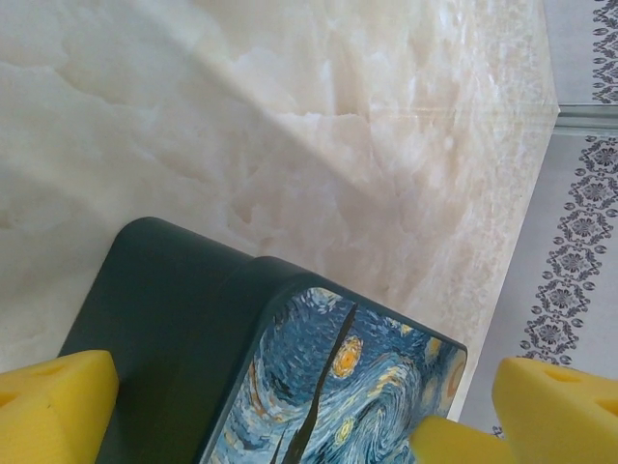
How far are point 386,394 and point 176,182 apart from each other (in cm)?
10.6

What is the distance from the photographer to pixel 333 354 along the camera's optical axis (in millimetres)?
99

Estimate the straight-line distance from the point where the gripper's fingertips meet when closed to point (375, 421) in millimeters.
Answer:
53

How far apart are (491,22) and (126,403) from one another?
1.212 feet

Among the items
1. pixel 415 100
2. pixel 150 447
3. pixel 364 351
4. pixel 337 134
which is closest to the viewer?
pixel 150 447

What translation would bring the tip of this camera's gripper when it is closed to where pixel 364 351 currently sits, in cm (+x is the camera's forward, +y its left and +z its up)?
(1.8, -1.7, 0.0)

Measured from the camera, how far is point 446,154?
0.308 meters

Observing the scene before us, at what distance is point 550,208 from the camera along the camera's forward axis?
2.078ft

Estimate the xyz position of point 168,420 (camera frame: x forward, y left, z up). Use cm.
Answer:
(8.2, 2.9, -4.0)

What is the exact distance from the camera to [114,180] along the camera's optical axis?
0.397 ft

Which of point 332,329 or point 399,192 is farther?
point 399,192

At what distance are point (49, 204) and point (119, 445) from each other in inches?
2.71

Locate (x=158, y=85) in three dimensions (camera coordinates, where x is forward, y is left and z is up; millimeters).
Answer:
(124, 47, 49)

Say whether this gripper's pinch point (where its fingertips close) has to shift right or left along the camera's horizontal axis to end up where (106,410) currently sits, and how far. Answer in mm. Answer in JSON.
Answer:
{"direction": "left", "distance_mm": 48}

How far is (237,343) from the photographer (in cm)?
7.6

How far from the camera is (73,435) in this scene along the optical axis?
0.079 meters

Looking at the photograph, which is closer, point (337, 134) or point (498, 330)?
point (337, 134)

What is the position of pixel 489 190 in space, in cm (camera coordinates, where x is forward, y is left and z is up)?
(41.3, -20.4, 4.8)

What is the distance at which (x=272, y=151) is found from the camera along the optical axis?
0.168m

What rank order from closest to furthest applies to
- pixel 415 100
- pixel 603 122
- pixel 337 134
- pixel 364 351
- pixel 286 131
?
pixel 364 351 → pixel 286 131 → pixel 337 134 → pixel 415 100 → pixel 603 122

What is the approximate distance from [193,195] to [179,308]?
0.063 m

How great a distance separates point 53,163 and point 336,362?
0.318ft

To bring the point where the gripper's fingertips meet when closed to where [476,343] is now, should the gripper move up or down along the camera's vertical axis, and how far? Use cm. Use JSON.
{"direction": "down", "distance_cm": 11.9}

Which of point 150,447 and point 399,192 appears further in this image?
point 399,192

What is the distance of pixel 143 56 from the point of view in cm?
11.9

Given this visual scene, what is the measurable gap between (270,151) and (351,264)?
3.94 inches

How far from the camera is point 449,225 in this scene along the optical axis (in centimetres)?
35.0
